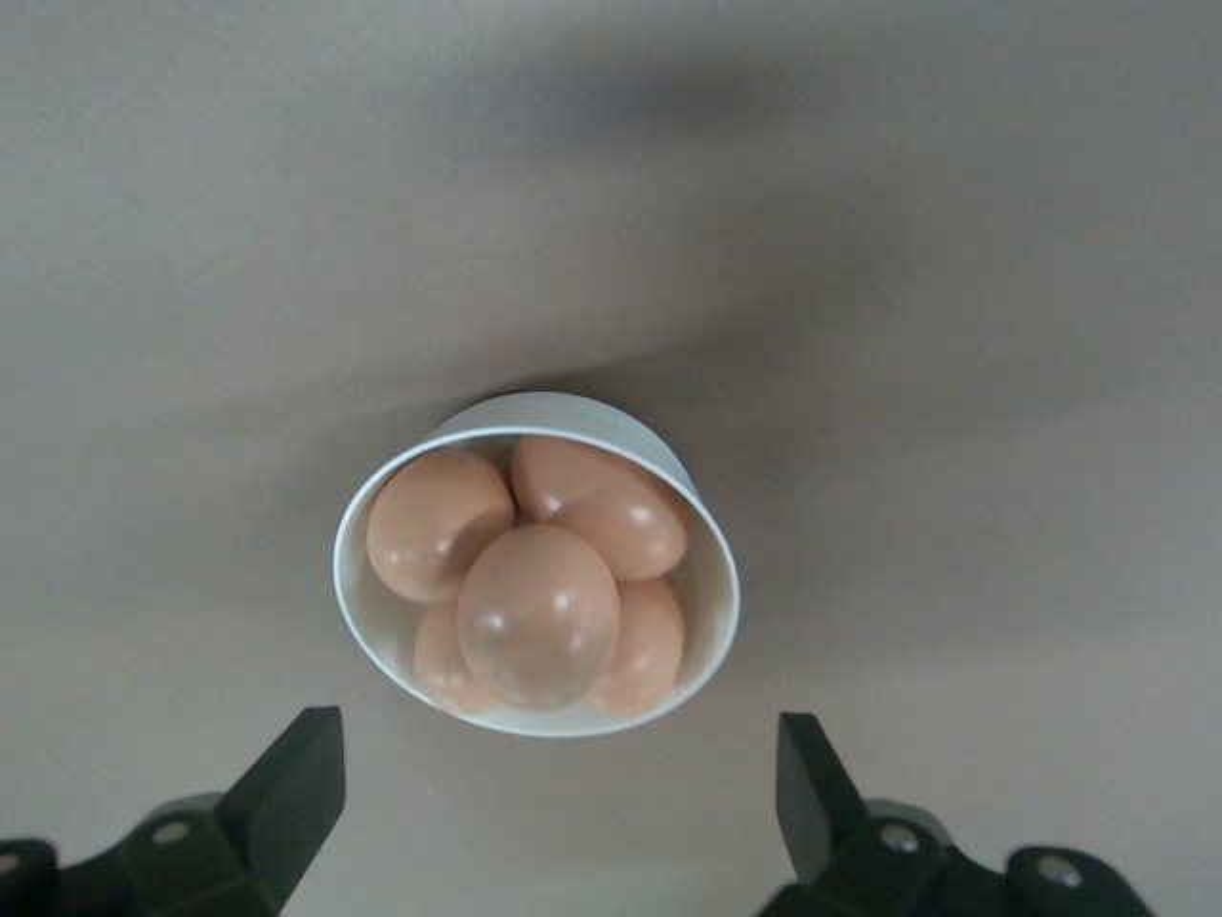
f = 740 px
width across the brown egg at (537, 600) (centimetres): 4
which nearer the brown egg at (537, 600) or the white bowl at (384, 619): brown egg
